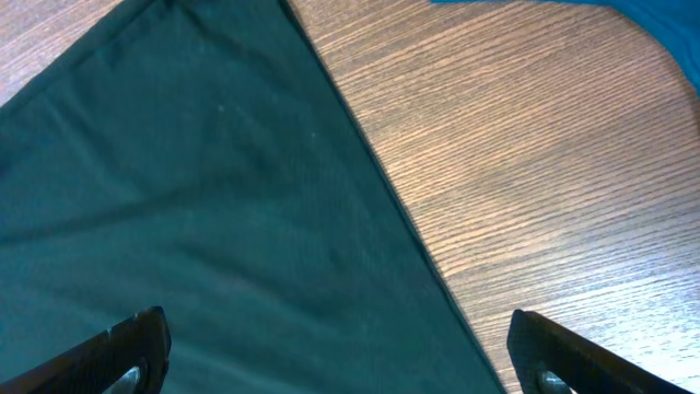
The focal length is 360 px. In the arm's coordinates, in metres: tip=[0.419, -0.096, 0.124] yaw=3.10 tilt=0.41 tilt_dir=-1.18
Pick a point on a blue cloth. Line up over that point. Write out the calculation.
Blue cloth: pixel (674, 22)
Going straight down, the gripper lands at: (384, 238)
Error right in the image ≈ 0.147 m
Error up in the image ≈ 0.119 m
Image right, in the arm's axes = (cos(yaw), sin(yaw)) = (cos(3.10), sin(3.10)) = (-0.999, 0.042)
Image up, in the arm's axes = (-sin(yaw), cos(yaw)) = (-0.042, -0.999)
Move = error right · image right + error up · image up = 0.147 · (-0.999, 0.042) + 0.119 · (-0.042, -0.999) = (-0.152, -0.113) m
Goal = tip + move = (0.419, -0.096) + (-0.152, -0.113) = (0.267, -0.209) m
Length of the move = √((-0.152)² + (-0.113)²) = 0.189 m
Lined up before the move (within 0.02 m)? 0.189 ≥ 0.02, so no
